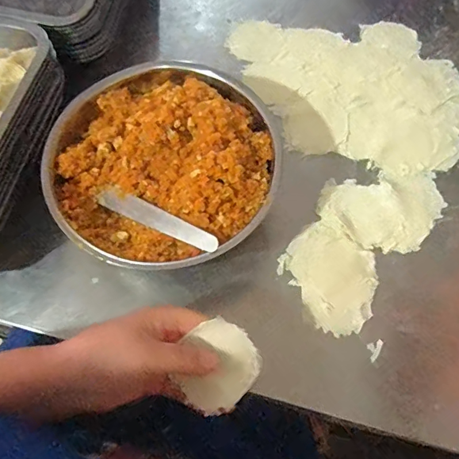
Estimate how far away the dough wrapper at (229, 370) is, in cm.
37.8
